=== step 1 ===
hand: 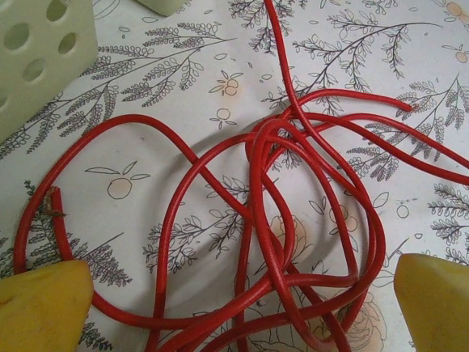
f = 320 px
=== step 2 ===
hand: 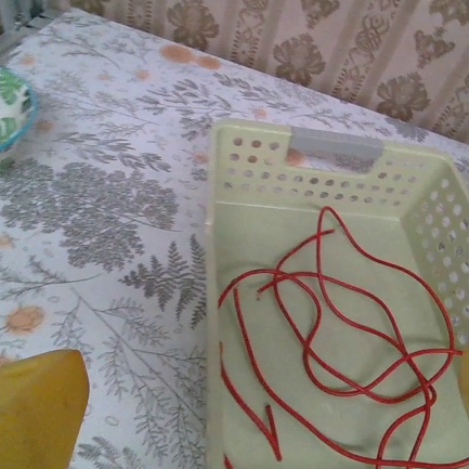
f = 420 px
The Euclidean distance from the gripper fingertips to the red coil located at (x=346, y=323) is 245 millimetres.
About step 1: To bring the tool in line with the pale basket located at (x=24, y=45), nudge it left.
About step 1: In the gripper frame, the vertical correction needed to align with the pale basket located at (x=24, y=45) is 62 millimetres up.
